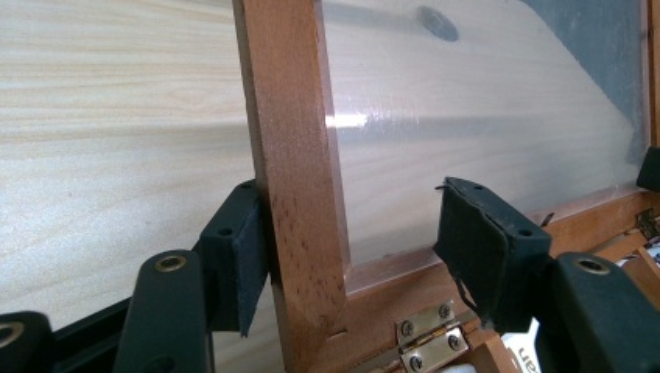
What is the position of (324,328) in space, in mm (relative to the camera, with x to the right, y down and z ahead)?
(-1, 33, 78)

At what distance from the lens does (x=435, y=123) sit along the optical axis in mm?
243

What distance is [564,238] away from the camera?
6.08 inches

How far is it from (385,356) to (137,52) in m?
0.178

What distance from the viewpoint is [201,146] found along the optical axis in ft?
0.516

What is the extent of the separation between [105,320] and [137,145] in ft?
0.336

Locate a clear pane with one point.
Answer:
[467,100]

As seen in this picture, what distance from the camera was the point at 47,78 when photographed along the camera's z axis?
143 mm

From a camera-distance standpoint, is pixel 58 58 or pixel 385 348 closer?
pixel 385 348

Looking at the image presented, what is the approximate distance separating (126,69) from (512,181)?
0.831 feet

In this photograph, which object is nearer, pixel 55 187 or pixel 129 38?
pixel 55 187

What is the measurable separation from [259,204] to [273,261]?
0.014 m

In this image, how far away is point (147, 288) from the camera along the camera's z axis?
5.8cm

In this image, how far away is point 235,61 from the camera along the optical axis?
0.193 m

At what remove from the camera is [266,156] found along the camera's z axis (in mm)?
76

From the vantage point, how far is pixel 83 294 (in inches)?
4.43

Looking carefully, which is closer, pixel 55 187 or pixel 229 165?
pixel 55 187

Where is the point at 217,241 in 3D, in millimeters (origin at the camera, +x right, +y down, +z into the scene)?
(-22, 11, 67)
